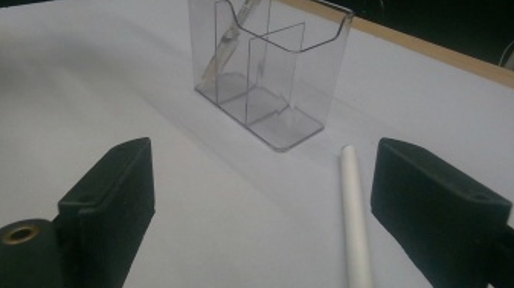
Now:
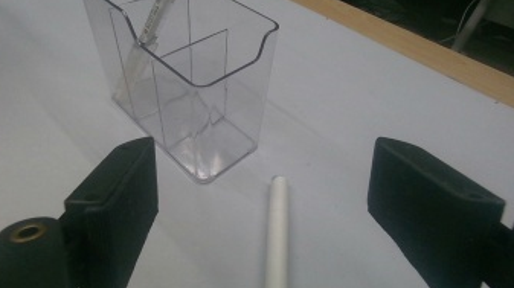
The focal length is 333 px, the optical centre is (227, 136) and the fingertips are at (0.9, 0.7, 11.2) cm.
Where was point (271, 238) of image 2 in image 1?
[346, 192]
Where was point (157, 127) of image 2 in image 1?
[240, 105]
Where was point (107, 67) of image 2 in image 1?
[197, 59]
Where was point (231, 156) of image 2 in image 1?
[303, 132]
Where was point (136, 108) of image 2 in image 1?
[219, 94]
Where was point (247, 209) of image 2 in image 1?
[320, 172]
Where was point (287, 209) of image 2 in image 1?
[358, 170]
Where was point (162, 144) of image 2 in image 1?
[242, 121]
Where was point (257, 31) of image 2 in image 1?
[332, 20]
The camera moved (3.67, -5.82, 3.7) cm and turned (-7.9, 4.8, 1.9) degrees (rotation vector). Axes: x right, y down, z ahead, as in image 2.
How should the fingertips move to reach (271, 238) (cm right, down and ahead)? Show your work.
Same point in image 1: (346, 192)
Lens distortion: small
Without the rotation = (346, 192) rotated by (7.9, -4.8, -1.9) degrees = (315, 141)
Parallax in y = 141 − 238 = -97 px
Pixels from centre = 141 − 136 = 5 px
Depth = (focal length × move down − pixels from centre × move ahead) ÷ parallax = (333 × (-5.82) − 5 × 3.7) ÷ (-97) = (-1938.06 − 18.5) ÷ (-97) = -1956.56 ÷ (-97) = 20.2 cm
Right of the camera = (x − centre x) × depth ÷ focal length = (271 − 227) × 20.2 ÷ 333 = 2.7 cm
Down from the camera = (y − centre y) × depth ÷ focal length = (238 − 136) × 20.2 ÷ 333 = 6.2 cm
From the fingertips = (right, down, depth) − fingertips = (2.7, 6.2, 20.2) − (0.9, 0.7, 11.2) = (1.8, 5.5, 9.0) cm
Between the fingers? no
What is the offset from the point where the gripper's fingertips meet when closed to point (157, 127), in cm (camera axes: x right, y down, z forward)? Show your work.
Same point in image 1: (240, 105)
Lens distortion: small
Without the rotation = (240, 105) rotated by (7.9, -4.8, -1.9) degrees = (210, 58)
Parallax in y = 58 − 127 = -69 px
Pixels from centre = 58 − 136 = -78 px
Depth = (focal length × move down − pixels from centre × move ahead) ÷ parallax = (333 × (-5.82) − (-78) × 3.7) ÷ (-69) = (-1938.06 − (-288.6)) ÷ (-69) = -1649.46 ÷ (-69) = 23.9 cm
Right of the camera = (x − centre x) × depth ÷ focal length = (157 − 227) × 23.9 ÷ 333 = -5.0 cm
Down from the camera = (y − centre y) × depth ÷ focal length = (127 − 136) × 23.9 ÷ 333 = -0.6 cm
From the fingertips = (right, down, depth) − fingertips = (-5.0, -0.6, 23.9) − (0.9, 0.7, 11.2) = (-5.9, -1.3, 12.7) cm
Between the fingers? no
